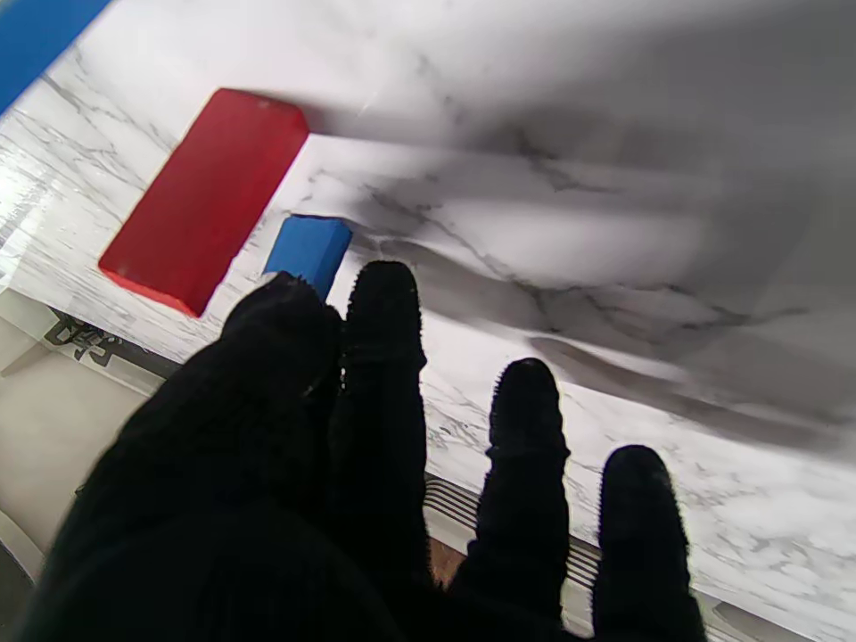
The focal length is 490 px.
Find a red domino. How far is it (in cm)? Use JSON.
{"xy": [174, 248], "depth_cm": 8.6}
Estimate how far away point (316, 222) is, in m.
0.121
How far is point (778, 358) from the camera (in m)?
0.093
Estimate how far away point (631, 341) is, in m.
0.112
